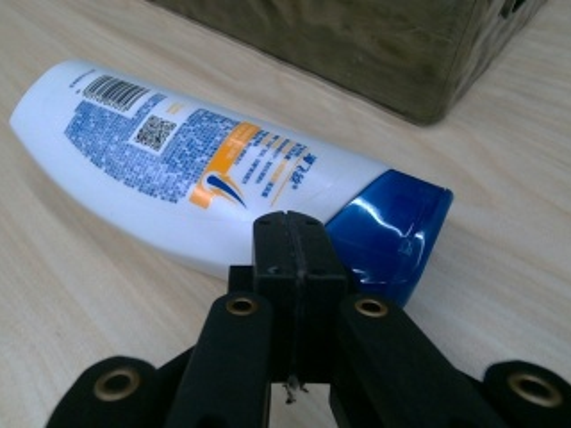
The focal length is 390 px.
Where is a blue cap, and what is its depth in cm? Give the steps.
Position in the image: (389, 230)
Edges: (360, 281), (404, 175)
Size in pixels = √((404 - 360)² + (281 - 175)²) = 115 px
Real size ≈ 2.9 cm
Depth = focal length · real size / size in pixels = 390 · 2.9 / 115 = 9.8 cm
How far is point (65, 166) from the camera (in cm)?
14.9
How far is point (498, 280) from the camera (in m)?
0.129
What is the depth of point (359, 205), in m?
0.095
